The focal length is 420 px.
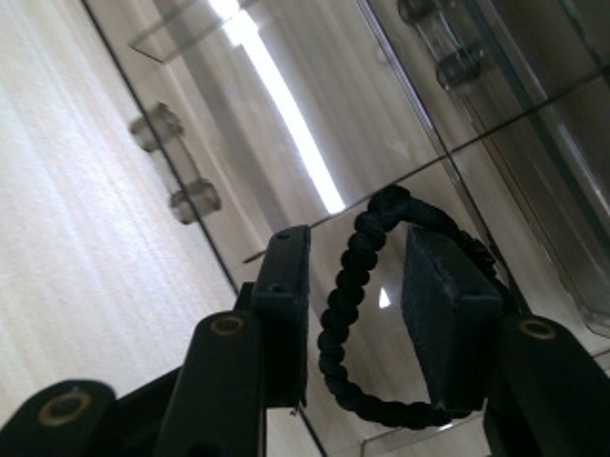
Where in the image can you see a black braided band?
(338, 307)

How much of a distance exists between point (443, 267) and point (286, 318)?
0.102 ft

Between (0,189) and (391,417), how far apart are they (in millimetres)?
159

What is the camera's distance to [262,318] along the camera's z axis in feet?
0.240

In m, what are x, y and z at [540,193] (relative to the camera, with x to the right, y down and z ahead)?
(0.087, -0.013, 0.151)

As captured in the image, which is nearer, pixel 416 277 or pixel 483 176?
pixel 416 277

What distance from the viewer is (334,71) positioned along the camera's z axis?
15.3 centimetres

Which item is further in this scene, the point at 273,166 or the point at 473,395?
the point at 273,166

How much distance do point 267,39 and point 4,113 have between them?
0.103 metres

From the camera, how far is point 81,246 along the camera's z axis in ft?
0.513

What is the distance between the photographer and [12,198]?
0.157 meters

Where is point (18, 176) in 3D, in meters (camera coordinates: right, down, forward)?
(-0.107, -0.020, 0.157)

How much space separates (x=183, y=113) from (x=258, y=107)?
0.091 feet

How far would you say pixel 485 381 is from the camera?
0.072m

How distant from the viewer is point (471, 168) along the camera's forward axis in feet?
0.497

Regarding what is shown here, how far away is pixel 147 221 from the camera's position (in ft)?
0.510

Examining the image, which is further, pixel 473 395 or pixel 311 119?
pixel 311 119

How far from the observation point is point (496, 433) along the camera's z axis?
6.4cm
